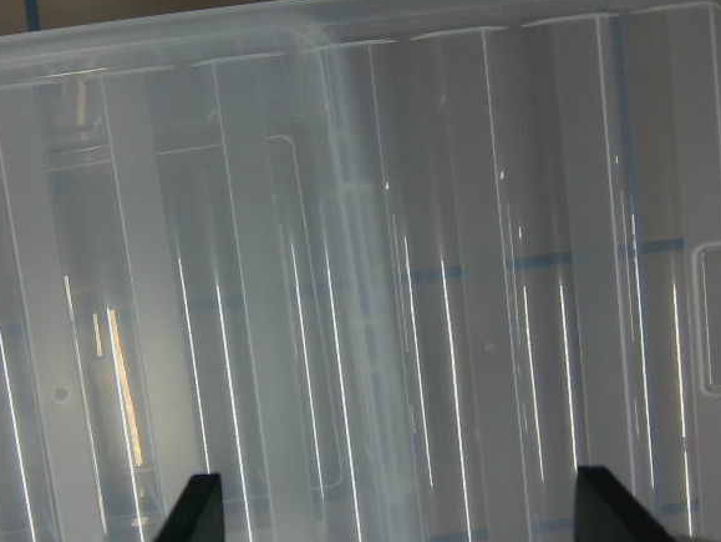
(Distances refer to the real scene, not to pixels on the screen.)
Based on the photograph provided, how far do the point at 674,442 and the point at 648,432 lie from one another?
0.026 m

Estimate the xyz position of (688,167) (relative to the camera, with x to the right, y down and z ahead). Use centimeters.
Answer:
(28.4, -9.0, 50.5)

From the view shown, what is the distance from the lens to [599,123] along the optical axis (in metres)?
0.500

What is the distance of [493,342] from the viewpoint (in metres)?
0.511

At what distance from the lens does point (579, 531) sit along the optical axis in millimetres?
145

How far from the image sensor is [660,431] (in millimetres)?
522

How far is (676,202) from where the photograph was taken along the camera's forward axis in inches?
19.96

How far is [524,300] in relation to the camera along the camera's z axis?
20.04 inches

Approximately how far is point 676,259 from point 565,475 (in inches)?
8.46

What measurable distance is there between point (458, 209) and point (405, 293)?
8.6 cm

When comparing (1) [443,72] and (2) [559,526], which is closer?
(1) [443,72]

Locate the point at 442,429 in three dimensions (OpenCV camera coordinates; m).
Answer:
(0.073, 0.141, 0.516)

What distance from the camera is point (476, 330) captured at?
51.0cm

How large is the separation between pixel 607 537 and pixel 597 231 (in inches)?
16.48

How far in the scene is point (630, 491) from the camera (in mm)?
525

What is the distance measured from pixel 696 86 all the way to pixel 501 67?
0.558 feet

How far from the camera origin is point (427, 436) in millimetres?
517

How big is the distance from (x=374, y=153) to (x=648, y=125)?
237mm

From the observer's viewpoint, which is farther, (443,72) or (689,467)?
(689,467)

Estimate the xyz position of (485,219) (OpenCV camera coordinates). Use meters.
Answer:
(0.108, -0.044, 0.503)
